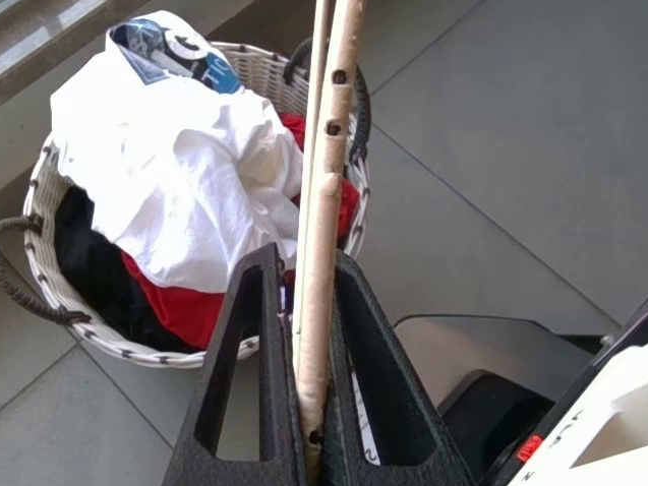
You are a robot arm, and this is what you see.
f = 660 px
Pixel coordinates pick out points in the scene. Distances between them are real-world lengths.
Distance between point (453,240) and point (3,138) please Answer: 67.0 cm
How far from the camera would you say point (3,138) is? Answer: 87.7 cm
At what distance from the camera does point (165,124) appear? Answer: 58.9 cm
Looking at this photo, what's the depth of point (453,240)? Answer: 105.1 cm
Find the depth of point (622,263). Answer: 107.1 cm
